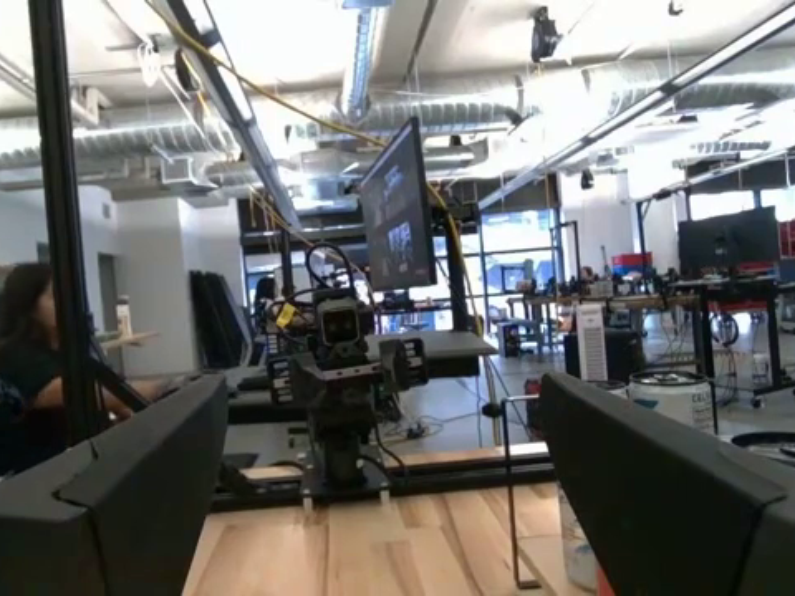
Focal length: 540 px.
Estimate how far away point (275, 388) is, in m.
0.60
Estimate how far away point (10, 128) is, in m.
3.81
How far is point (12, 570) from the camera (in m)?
0.05
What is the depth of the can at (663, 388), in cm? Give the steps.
True size ~ 6.8 cm
Opposite edges: (631, 376), (710, 406)
Size in the image = sqrt((710 - 631)**2 + (406 - 376)**2) = 85 px
Distance from the camera = focal length * true size / size in the image = 540 * 6.8 / 85 = 43.2 cm
